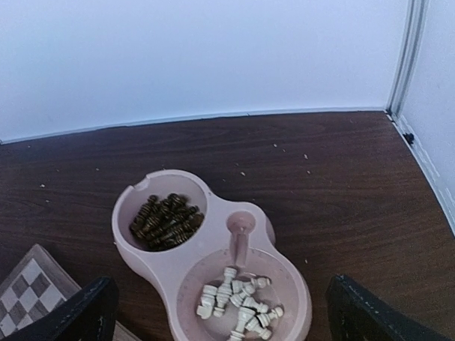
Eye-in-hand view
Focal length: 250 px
Input: Which way should you move, and how far in each direction, so you point directly at the checkered wooden board near [37, 286]?
Output: Left 10.1 inches, down 7.2 inches
Input: How far ahead of your fingertips is the checkered wooden board near [37, 286], counting only the way the gripper faces?
Output: 4.2 inches
